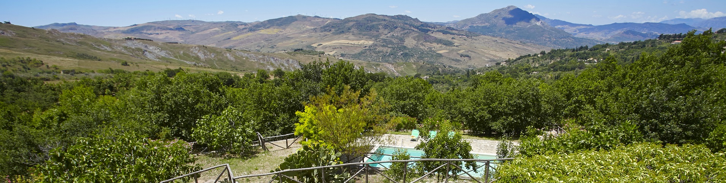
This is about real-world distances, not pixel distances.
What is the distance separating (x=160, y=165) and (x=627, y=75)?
28907 mm

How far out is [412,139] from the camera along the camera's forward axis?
21.7 meters

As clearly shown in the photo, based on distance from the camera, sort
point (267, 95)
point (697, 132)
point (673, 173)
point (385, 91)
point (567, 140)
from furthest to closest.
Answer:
point (385, 91), point (267, 95), point (697, 132), point (567, 140), point (673, 173)

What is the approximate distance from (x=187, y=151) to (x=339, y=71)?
49.4ft

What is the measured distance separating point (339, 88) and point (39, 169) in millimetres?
17733

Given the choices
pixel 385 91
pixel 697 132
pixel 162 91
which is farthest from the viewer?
pixel 385 91

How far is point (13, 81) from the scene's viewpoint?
61094 mm

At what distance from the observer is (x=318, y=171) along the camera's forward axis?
407 inches

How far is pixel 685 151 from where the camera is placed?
7.21 m

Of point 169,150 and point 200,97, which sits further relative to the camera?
point 200,97

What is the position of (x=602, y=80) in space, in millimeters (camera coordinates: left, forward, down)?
(-21177, 25844, -959)

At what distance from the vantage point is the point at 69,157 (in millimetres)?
8586

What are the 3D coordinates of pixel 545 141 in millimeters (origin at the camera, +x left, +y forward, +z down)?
(-5869, 9383, 1618)

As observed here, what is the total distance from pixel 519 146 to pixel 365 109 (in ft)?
25.2

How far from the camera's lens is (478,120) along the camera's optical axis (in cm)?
2250

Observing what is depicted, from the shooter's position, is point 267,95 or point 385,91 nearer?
point 267,95

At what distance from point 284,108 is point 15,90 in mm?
69115

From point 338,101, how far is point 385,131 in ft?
25.1

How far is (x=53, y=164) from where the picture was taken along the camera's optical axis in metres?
8.47

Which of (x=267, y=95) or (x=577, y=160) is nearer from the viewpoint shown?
(x=577, y=160)

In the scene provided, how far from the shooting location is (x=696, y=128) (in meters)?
11.2

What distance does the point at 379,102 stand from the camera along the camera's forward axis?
2267 centimetres

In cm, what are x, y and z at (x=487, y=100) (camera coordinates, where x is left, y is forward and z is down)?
(-963, 2253, 66)
